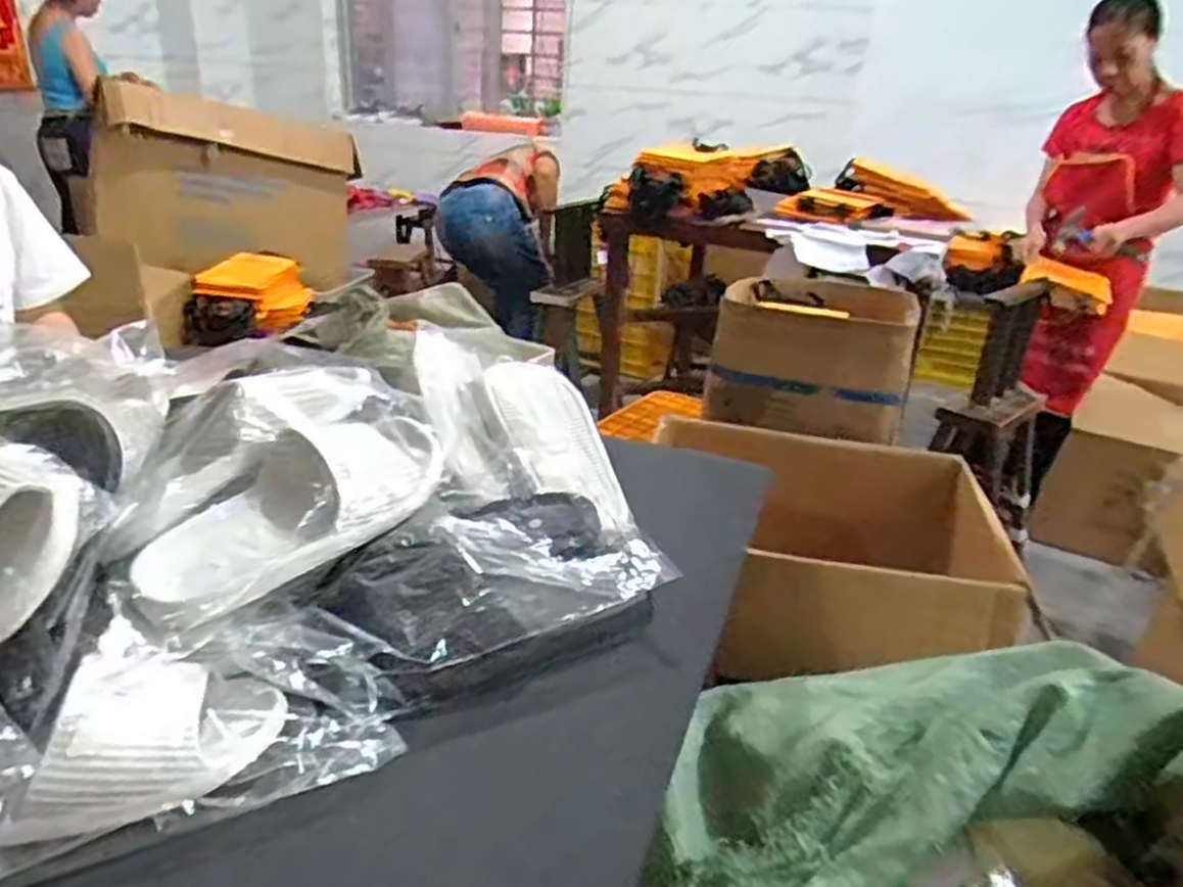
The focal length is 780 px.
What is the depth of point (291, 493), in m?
0.613
